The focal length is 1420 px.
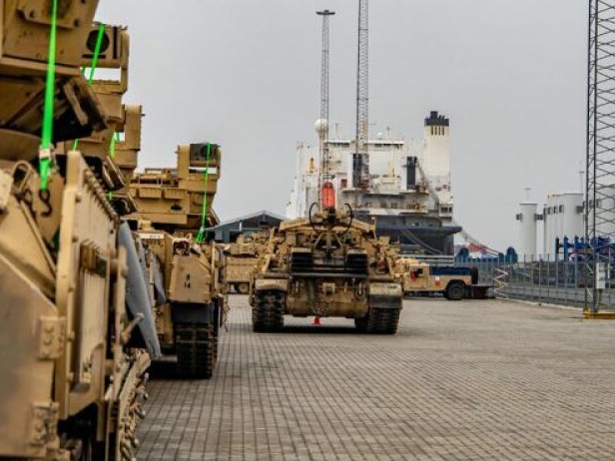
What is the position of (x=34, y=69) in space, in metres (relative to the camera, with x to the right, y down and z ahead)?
(-1.41, -0.83, 7.29)

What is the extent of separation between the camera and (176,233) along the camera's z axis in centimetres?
2453

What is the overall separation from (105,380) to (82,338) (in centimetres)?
124

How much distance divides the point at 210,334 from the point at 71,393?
41.7ft

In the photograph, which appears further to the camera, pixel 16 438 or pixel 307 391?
pixel 307 391

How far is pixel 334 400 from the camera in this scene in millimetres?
15868

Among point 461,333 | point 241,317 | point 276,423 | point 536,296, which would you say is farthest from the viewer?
point 536,296

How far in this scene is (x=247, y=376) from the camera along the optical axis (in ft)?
61.6

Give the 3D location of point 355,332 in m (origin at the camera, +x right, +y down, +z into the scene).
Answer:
(1.08, 2.28, 31.83)

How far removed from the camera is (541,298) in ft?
188

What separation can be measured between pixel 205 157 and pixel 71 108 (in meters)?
16.4

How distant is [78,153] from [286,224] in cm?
2624

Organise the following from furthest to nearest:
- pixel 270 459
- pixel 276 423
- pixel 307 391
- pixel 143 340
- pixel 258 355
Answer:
pixel 258 355
pixel 307 391
pixel 276 423
pixel 270 459
pixel 143 340

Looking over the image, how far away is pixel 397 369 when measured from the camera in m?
20.6

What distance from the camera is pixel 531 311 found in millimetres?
47565

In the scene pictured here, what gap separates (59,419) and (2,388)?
1.20 feet

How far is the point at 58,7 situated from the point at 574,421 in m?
8.56

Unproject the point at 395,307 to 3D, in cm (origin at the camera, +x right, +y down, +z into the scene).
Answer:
(183, 161, 2966)

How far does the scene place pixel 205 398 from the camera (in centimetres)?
1576

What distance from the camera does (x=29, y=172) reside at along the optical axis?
5.59 m

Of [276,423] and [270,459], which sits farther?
[276,423]

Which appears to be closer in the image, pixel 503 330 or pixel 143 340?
pixel 143 340

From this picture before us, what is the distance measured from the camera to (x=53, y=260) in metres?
5.42
